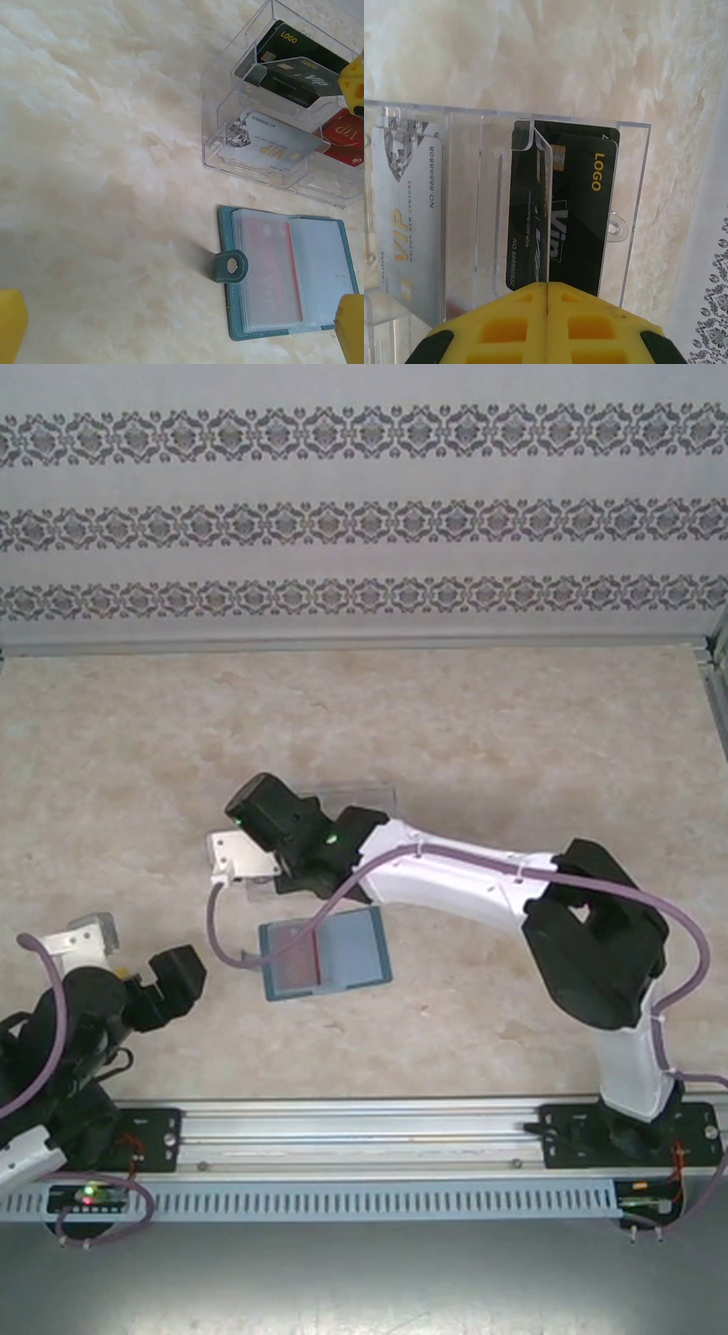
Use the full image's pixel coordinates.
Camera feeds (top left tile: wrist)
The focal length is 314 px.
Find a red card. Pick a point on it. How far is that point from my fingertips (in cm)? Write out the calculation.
Where the fingertips would meet: at (181, 307), depth ≈ 9.4 cm
Red card: at (273, 270), depth ≈ 25.9 cm
Forward = object depth − fingertip depth = 25.9 − 9.4 = 16.5 cm
Right of the fingertips ≈ 7.7 cm
Down from the fingertips ≈ 3.0 cm
Distance = √(forward² + right² + down²) = √(16.5² + 7.7² + 3.0²) = 18.5 cm
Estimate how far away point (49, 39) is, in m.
0.239
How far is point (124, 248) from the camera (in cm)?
21.2
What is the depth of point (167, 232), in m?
0.233
